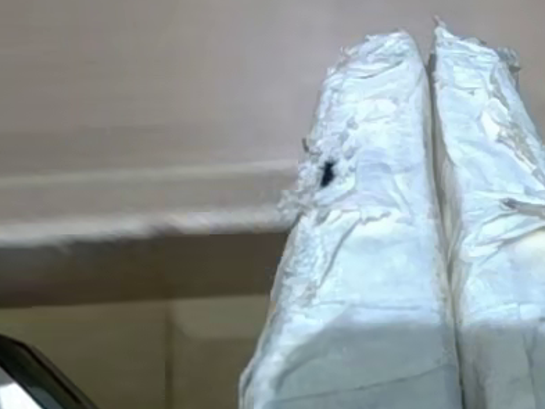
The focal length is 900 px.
Point (200,341) sits 27.6 inches from the camera.
The z-distance from the camera to point (132,24) is 18.7 inches.
The distance from the camera to point (311,71) is 18.2 inches.
From the lens, point (323,6) is about 18.3 inches away.
The z-distance from the camera to point (3,376) is 18.4 inches.
Point (491,29) appears at a camera distance of 17.8 inches.
